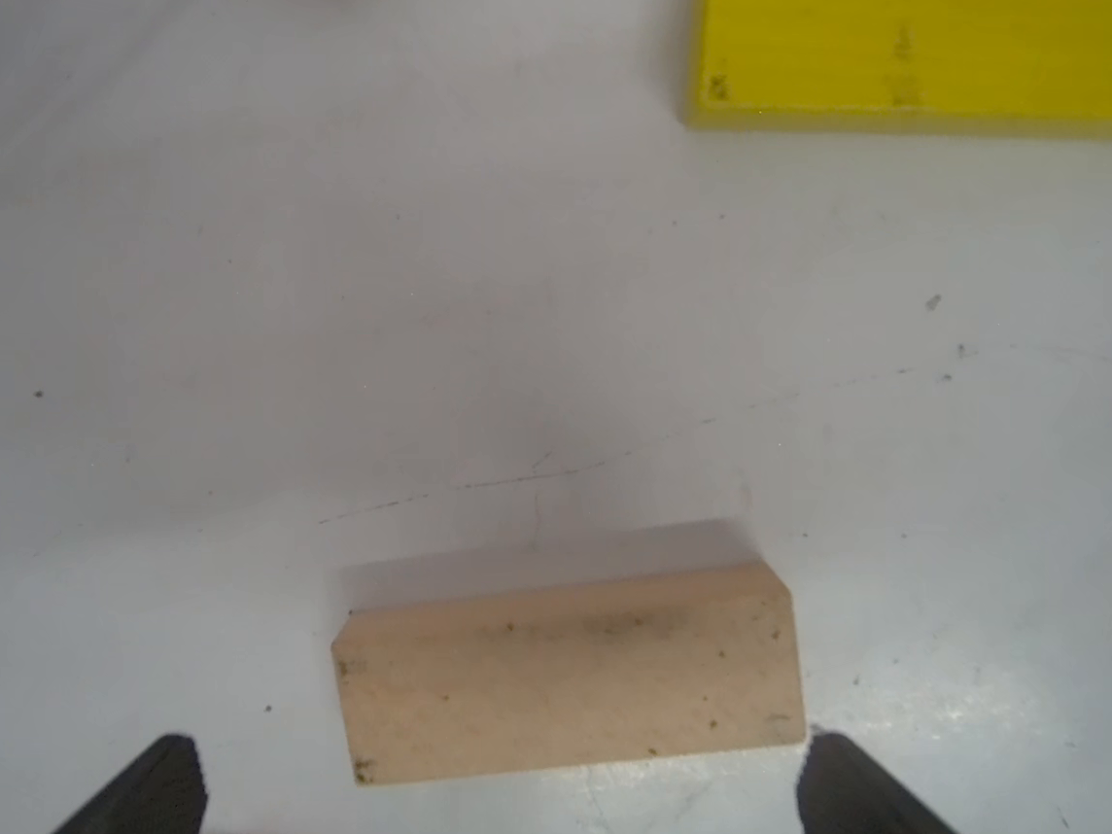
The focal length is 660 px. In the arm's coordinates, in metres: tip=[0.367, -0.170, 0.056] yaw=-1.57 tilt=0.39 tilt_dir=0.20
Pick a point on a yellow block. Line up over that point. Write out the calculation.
Yellow block: pixel (865, 28)
Where the gripper would land: (517, 670)
Gap right in the image ≈ 0.058 m
Gap up in the image ≈ 0.106 m
Image right, in the arm's axes = (cos(yaw), sin(yaw)) = (cos(-1.57), sin(-1.57)) = (0.001, -1.000)
Image up, in the arm's axes = (-sin(yaw), cos(yaw)) = (1.000, 0.001)
Move = gap right * image right + gap up * image up = 0.058 * (0.001, -1.000) + 0.106 * (1.000, 0.001) = (0.106, -0.058) m
New position = tip + move = (0.367, -0.170) + (0.106, -0.058) = (0.473, -0.228) m
Length of the move = sqrt(0.106^2 + (-0.058)^2) = 0.121 m
Lined up already (within 0.02 m)? 0.121 >= 0.02, so no
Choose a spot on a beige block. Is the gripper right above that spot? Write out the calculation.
Beige block: pixel (639, 669)
Where the gripper would land: (517, 670)
Gap right in the image ≈ 0.023 m
Gap up in the image ≈ 0.001 m
Image right, in the arm's axes = (cos(yaw), sin(yaw)) = (cos(-1.57), sin(-1.57)) = (0.001, -1.000)
Image up, in the arm's axes = (-sin(yaw), cos(yaw)) = (1.000, 0.001)
Move = gap right * image right + gap up * image up = 0.023 * (0.001, -1.000) + 0.001 * (1.000, 0.001) = (0.001, -0.023) m
New position = tip + move = (0.367, -0.170) + (0.001, -0.023) = (0.368, -0.193) m
Length of the move = sqrt(0.001^2 + (-0.023)^2) = 0.023 m
Lined up (within 0.02 m)? 0.023 >= 0.02, so no
